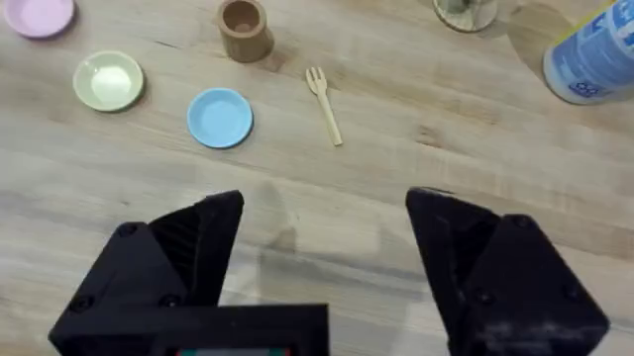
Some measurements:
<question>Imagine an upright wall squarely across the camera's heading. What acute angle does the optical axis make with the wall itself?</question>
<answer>13°</answer>
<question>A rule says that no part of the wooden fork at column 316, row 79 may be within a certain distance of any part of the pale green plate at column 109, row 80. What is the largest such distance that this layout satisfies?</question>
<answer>0.203 m</answer>
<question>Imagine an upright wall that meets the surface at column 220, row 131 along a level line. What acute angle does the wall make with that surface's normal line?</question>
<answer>3°</answer>
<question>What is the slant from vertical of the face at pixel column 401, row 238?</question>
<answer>90°</answer>
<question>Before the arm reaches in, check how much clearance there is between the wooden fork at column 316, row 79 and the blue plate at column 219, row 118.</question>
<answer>0.083 m</answer>
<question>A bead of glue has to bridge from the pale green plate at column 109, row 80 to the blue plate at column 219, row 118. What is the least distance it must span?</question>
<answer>0.060 m</answer>
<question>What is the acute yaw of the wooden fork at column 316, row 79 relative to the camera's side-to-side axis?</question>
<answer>73°</answer>
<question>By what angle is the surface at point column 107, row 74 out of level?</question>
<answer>2°</answer>
